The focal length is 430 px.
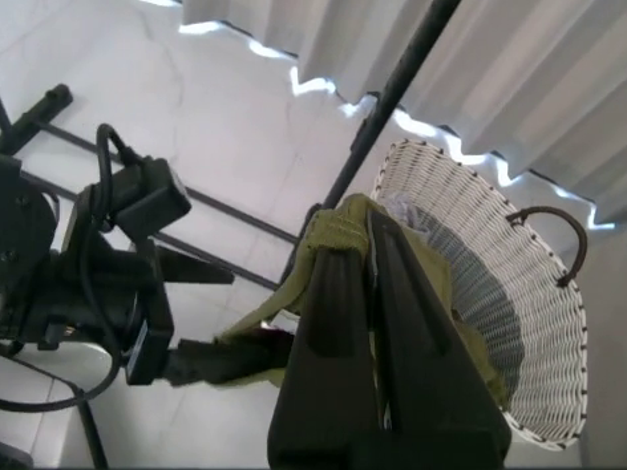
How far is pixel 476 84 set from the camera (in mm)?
1309

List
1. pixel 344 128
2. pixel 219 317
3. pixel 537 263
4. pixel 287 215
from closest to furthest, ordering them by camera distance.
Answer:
pixel 537 263 → pixel 219 317 → pixel 287 215 → pixel 344 128

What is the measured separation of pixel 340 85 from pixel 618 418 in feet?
3.950

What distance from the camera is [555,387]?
25.81 inches

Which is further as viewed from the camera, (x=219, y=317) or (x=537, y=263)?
(x=219, y=317)

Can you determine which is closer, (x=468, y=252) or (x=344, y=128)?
(x=468, y=252)

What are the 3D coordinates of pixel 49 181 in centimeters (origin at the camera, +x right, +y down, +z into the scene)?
(-60.4, -12.3, 99.3)

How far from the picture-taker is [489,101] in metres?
1.332

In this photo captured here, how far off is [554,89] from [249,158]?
914mm

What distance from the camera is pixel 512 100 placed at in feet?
4.136

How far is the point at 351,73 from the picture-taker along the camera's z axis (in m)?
1.346

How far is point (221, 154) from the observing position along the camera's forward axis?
1182 millimetres

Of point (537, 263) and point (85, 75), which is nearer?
point (537, 263)

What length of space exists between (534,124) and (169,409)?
51.61 inches

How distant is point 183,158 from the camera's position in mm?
1139

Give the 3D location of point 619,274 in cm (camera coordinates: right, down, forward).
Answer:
(87.6, 11.2, 119.9)

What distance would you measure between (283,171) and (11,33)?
820 millimetres

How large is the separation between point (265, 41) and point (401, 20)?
45.9cm

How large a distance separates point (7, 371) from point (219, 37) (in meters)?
1.171

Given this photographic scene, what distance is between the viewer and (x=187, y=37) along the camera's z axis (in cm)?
135.4

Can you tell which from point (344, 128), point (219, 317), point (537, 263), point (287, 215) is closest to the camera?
point (537, 263)

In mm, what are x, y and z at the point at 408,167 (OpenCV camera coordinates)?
(177, -124, 799)

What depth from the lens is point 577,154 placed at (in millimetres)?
1398
